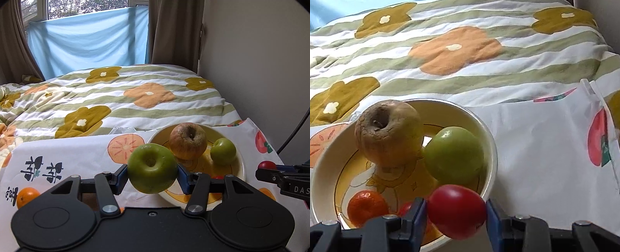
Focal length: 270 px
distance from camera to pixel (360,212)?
23.1 centimetres.
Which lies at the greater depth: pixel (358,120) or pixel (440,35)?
Pixel (440,35).
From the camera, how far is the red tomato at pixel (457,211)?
12.9 centimetres.
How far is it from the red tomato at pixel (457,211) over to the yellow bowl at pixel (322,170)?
22.0 centimetres.
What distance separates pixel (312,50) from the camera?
107.5 centimetres.
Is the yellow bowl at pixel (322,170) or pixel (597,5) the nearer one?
The yellow bowl at pixel (322,170).
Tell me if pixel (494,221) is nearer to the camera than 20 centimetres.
Yes.
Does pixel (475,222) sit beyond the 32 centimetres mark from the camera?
No.
